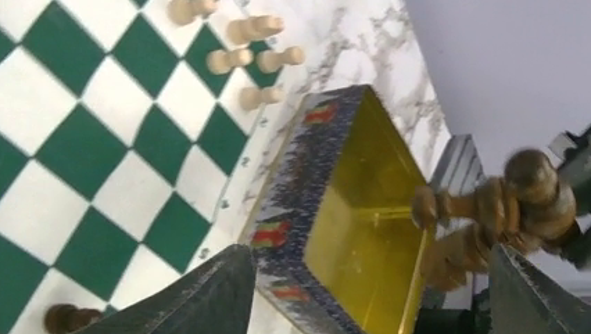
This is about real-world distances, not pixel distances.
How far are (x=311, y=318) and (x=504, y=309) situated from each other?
0.328 metres

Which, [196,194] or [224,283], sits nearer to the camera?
[224,283]

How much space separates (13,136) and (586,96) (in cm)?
62.2

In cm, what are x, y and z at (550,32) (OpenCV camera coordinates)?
(29.5, -15.7, 66.2)

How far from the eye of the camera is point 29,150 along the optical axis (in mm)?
303

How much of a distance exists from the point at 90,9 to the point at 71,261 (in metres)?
0.131

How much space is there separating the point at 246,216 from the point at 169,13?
0.140 meters

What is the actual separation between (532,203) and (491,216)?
1.1 centimetres

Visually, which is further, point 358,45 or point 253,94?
point 358,45

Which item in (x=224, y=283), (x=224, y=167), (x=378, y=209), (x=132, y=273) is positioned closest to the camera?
(x=224, y=283)

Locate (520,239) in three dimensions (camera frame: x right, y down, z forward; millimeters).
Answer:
(60, 19, 153)

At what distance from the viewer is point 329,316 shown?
1.381ft

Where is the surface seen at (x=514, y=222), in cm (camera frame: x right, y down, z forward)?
(5.6, 1.4, 14.6)

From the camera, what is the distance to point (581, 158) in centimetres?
17.4

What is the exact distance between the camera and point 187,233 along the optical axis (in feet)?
1.232

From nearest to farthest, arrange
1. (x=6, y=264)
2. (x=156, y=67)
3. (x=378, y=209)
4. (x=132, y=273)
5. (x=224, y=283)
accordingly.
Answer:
1. (x=224, y=283)
2. (x=6, y=264)
3. (x=132, y=273)
4. (x=156, y=67)
5. (x=378, y=209)

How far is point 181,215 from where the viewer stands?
37.3 centimetres

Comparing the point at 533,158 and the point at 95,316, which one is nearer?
the point at 533,158

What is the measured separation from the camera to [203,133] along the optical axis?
0.397 meters

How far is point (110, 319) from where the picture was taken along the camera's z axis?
0.335ft

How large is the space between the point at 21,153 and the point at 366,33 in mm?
375

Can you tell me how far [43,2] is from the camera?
0.318m

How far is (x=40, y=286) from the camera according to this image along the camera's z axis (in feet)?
0.988
